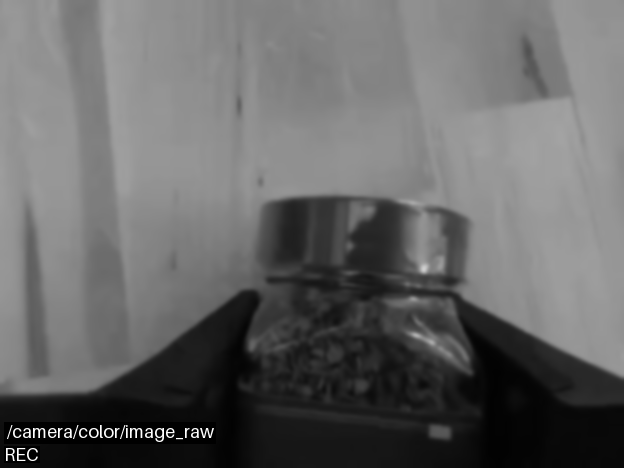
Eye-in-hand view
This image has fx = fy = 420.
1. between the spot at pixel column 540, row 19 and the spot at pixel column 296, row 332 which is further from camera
spot at pixel column 540, row 19
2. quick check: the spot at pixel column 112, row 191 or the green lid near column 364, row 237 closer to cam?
green lid near column 364, row 237
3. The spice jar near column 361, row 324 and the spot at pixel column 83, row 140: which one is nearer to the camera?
spice jar near column 361, row 324
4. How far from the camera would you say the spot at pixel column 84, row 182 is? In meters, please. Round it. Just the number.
0.11
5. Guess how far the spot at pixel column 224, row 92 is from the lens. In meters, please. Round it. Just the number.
0.12
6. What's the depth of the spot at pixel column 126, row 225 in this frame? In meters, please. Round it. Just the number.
0.11
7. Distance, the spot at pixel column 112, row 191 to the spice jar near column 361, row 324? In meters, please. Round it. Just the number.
0.08
